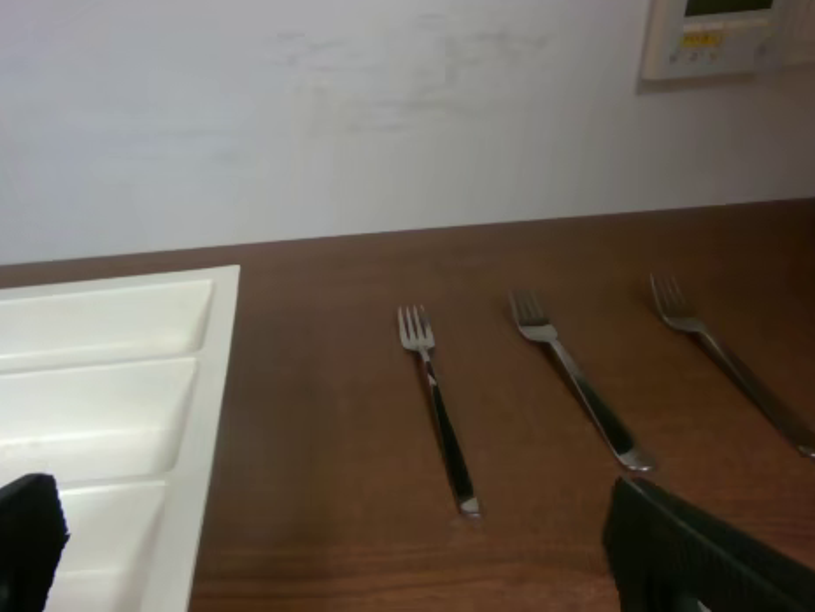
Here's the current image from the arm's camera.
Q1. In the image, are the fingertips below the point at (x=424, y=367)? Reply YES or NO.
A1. YES

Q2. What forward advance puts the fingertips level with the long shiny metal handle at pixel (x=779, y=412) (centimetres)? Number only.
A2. 21.3

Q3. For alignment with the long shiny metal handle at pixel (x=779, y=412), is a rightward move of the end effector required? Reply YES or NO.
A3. YES

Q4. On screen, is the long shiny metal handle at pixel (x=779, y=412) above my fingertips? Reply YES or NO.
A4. YES

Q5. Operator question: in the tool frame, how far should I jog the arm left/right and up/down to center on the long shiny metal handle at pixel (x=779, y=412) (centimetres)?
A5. 27.4 right / 13.7 down

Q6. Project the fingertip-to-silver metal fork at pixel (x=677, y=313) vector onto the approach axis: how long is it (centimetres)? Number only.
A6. 32.7

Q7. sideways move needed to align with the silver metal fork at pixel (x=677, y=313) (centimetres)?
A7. 27.2 right

